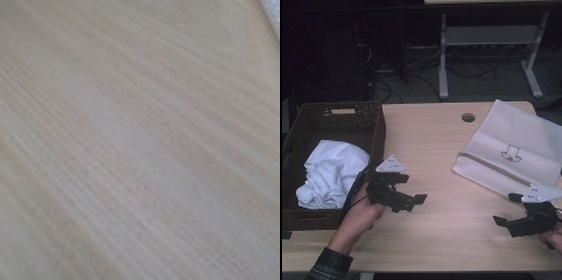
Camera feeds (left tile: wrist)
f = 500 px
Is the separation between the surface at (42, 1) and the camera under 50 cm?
yes

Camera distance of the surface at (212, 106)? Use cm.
18.8 cm

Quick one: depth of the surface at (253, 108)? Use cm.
18.6 cm

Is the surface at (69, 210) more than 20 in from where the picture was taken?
no

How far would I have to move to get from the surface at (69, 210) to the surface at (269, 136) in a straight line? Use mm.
74 mm

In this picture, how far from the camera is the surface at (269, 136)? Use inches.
7.0 in

